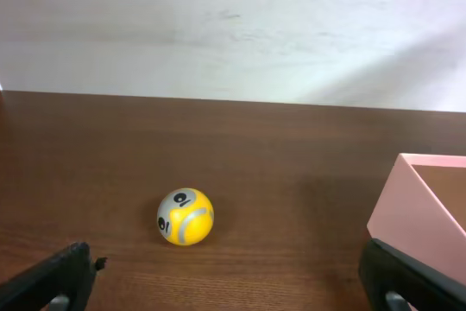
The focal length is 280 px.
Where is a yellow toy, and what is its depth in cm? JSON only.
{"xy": [185, 211], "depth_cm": 27.4}
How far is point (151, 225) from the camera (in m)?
0.320
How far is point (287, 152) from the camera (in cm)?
45.3
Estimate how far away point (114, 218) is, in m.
0.327
